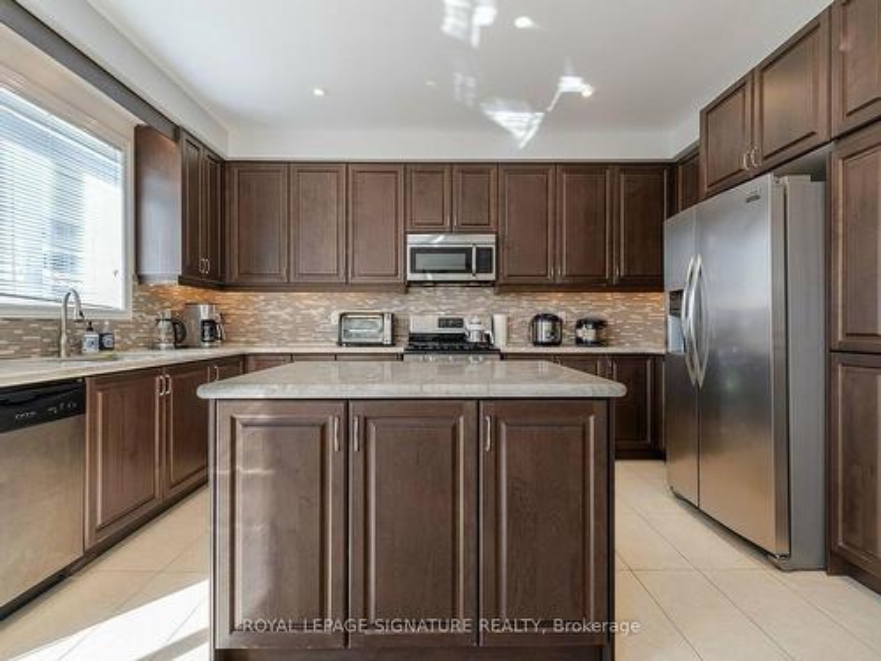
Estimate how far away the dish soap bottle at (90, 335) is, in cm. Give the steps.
Opposite edges: (91, 320), (91, 353)
Actual size ≈ 18.3 cm
Size in pixels = 353 − 320 = 33 px
Focal length ≈ 530 px
Depth = focal length × actual size / size in pixels = 530 × 18.3 / 33 = 293.9 cm
